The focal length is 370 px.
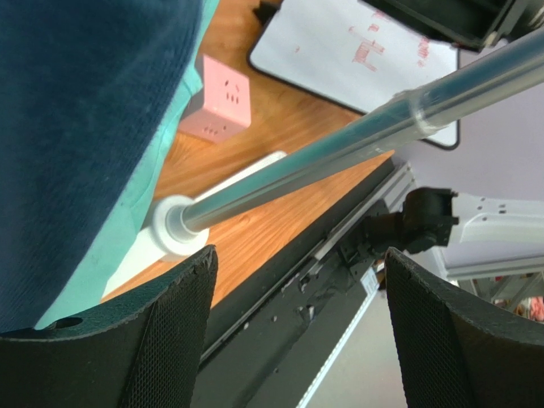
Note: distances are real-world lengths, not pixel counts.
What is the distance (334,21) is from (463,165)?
0.43m

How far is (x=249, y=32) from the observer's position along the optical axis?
51.5 centimetres

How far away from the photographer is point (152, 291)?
0.323 ft

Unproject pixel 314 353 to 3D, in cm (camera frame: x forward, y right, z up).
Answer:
(45.6, 5.4, -18.8)

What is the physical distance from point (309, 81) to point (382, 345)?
0.42 meters

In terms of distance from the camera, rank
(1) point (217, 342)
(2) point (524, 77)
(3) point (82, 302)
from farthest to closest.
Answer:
(1) point (217, 342) > (3) point (82, 302) > (2) point (524, 77)

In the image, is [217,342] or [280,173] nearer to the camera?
[280,173]

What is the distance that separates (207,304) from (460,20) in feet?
0.84

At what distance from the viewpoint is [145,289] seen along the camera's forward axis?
0.333ft

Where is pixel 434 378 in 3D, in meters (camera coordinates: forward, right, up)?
(0.085, 0.040, -0.042)

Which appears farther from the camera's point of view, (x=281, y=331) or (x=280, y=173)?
(x=281, y=331)

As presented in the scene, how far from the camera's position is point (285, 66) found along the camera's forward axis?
18.40 inches

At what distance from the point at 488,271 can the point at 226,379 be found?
69.6 centimetres

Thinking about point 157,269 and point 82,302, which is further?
point 157,269

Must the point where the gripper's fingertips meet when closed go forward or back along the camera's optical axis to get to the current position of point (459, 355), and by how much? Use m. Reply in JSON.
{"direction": "back", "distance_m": 0.076}

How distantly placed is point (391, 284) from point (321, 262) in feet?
1.28

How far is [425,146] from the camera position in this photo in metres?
0.80

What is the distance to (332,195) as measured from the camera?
0.58 meters

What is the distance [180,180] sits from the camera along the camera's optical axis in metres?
0.38

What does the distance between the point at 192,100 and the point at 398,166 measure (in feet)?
1.93

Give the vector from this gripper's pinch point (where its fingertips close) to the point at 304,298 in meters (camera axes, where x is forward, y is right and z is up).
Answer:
(0.321, 0.031, -0.101)

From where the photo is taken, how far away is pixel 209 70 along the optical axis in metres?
0.36

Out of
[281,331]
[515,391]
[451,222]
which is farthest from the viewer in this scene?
[451,222]

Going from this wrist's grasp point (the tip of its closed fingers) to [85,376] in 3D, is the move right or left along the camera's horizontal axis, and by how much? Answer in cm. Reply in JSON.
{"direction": "left", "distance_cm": 4.1}

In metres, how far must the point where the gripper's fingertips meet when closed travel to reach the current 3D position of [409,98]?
0.10

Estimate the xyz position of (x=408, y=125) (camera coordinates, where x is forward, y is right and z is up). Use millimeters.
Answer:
(180, 69, 40)

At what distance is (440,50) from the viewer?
1.899 feet
